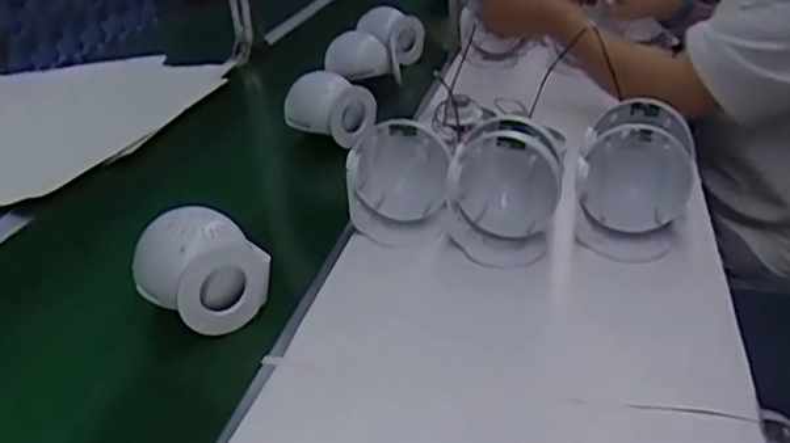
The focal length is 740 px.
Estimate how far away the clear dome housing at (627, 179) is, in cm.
72.0
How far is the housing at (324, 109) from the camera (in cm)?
100.6
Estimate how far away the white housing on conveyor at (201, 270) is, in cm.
66.6
